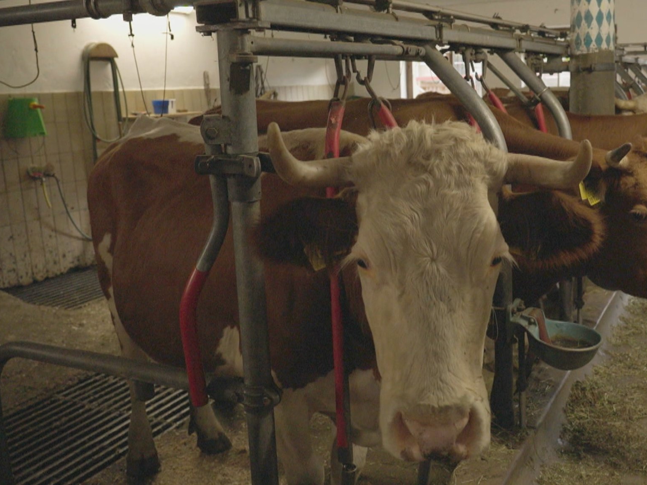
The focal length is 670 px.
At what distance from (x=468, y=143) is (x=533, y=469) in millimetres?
1774

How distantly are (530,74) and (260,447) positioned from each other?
2.20 meters

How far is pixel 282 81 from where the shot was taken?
9.56 metres

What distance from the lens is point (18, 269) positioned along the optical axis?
5979 millimetres

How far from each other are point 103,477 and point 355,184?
209cm

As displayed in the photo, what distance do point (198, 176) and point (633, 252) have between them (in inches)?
71.7

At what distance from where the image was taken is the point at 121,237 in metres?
2.82

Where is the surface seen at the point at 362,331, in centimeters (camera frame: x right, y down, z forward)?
(11, 24, 182)

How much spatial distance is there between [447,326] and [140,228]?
5.23ft

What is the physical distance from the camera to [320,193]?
1.91m

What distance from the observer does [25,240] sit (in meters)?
6.01

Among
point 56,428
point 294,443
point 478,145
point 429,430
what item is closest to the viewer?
point 429,430

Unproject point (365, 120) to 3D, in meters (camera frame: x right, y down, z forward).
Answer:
(0.19, -0.54, 2.92)

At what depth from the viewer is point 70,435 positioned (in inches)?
132

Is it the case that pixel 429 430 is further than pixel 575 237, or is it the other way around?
pixel 575 237

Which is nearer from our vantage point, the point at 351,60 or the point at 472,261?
the point at 472,261

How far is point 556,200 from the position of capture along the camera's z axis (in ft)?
5.55

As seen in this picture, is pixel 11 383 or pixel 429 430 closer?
pixel 429 430

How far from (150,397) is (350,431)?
0.59 metres

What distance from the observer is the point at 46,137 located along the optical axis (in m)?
6.17

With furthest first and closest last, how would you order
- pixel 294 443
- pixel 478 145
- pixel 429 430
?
pixel 294 443 → pixel 478 145 → pixel 429 430

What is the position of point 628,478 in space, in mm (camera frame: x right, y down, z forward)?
(1270, 982, 2706)

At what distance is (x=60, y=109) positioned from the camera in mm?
6298
